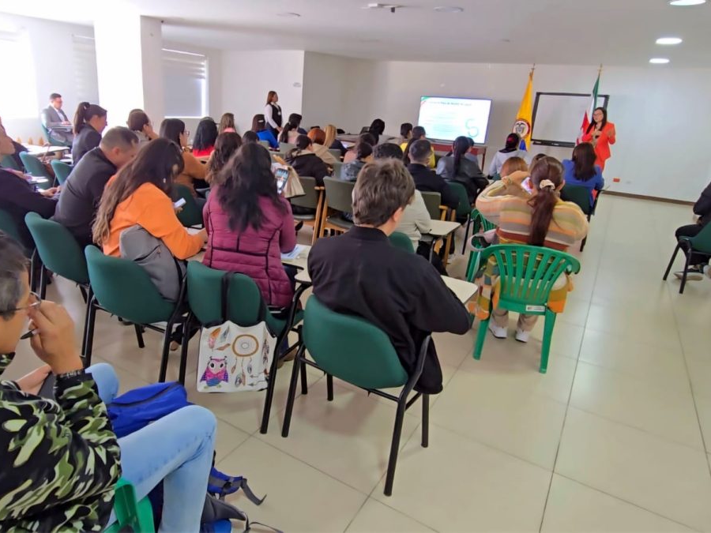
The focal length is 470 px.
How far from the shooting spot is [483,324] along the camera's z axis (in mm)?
2901

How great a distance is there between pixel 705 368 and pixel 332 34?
6498 mm

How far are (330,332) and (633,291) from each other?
12.2ft

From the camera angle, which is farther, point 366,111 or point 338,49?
point 366,111

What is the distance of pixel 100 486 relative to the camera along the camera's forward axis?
2.96ft

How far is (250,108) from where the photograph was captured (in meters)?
11.6

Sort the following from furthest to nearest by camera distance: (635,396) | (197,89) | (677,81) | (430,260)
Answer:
(197,89)
(677,81)
(430,260)
(635,396)

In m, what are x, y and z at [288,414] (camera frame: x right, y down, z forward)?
(-0.30, 0.67, 2.09)

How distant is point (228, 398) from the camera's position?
2354mm

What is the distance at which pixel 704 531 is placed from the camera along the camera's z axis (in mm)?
1863

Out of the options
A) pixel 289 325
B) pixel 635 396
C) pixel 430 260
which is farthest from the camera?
pixel 430 260

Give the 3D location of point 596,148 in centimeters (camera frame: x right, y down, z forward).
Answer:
(353, -174, 710)

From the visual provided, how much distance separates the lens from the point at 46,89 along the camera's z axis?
7.78 meters

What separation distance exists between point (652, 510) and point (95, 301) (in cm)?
270

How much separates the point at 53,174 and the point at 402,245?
4029 millimetres

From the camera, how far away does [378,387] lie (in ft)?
5.87

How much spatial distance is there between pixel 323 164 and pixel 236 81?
8199 mm

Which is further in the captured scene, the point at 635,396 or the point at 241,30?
the point at 241,30

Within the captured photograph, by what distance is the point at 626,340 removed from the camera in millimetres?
3389

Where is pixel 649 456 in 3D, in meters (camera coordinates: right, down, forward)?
(1.35, 0.88, 2.23)

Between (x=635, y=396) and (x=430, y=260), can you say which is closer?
(x=635, y=396)

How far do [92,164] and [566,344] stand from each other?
10.4ft

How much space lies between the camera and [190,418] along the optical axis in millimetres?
1261
